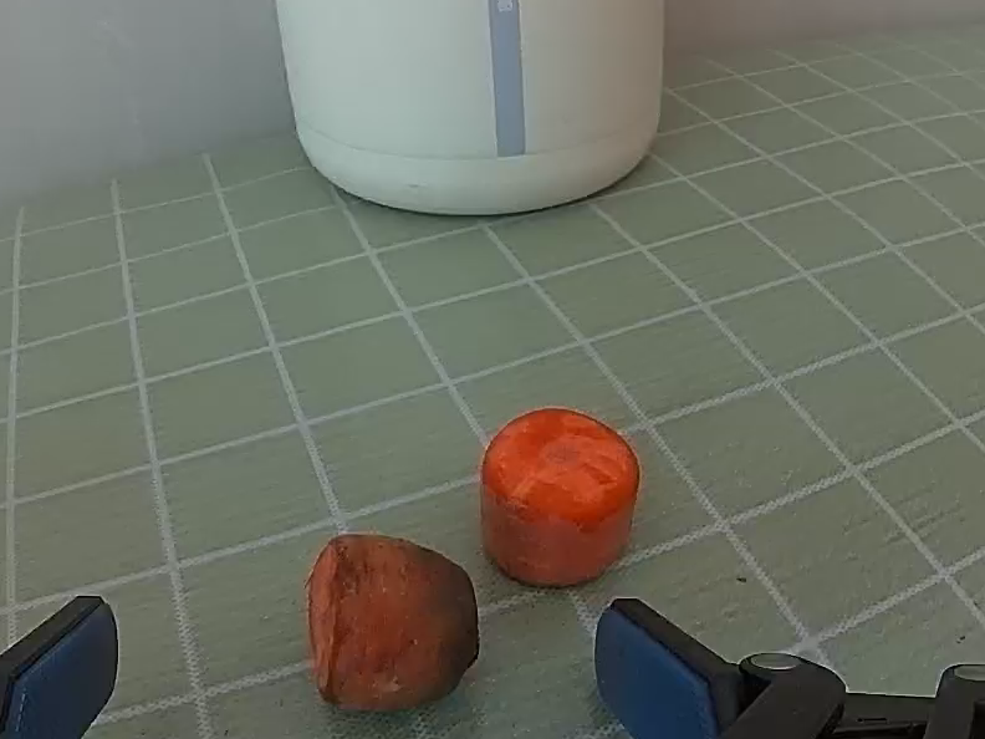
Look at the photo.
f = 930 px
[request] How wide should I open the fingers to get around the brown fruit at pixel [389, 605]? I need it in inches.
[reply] 1.1in
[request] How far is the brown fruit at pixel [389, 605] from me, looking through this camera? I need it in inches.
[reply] 5.7in
